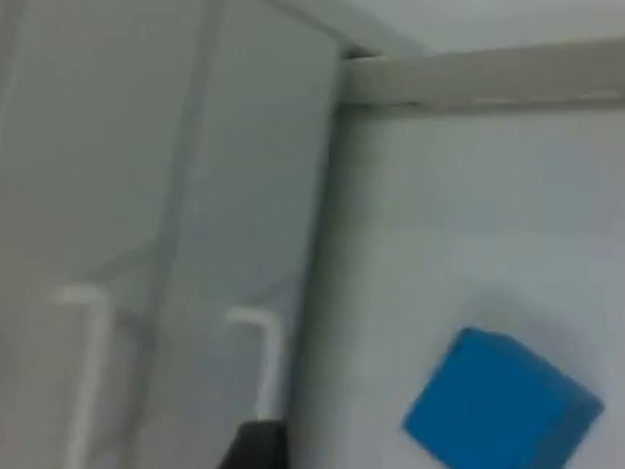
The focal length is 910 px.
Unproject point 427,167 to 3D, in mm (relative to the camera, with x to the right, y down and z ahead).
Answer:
(59, -34, 469)

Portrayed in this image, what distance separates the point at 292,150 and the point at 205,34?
2.46 inches

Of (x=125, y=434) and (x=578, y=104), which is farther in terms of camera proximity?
(x=578, y=104)

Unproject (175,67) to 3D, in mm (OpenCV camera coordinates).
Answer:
(-49, -60, 324)

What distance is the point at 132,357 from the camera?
318mm

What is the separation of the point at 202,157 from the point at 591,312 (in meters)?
0.187

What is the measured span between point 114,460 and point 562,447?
0.174 m

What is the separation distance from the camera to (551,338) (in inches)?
16.21

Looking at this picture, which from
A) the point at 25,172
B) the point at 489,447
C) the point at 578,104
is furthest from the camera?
the point at 578,104

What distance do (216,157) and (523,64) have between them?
15.7cm

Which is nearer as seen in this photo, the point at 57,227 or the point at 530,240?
the point at 57,227

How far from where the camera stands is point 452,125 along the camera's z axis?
46.7 centimetres

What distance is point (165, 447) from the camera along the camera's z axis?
1.089ft

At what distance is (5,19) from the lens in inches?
10.86

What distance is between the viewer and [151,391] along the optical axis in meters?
0.326

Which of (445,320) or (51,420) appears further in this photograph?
(445,320)

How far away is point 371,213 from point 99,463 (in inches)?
8.61

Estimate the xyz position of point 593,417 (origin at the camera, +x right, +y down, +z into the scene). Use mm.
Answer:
(115, 75, 375)

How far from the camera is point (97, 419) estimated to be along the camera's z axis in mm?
310

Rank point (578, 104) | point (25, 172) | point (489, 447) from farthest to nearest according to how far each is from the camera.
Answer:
point (578, 104)
point (489, 447)
point (25, 172)

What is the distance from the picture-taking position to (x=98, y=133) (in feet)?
0.993

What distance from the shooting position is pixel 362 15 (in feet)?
1.292

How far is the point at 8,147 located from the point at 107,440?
0.105m
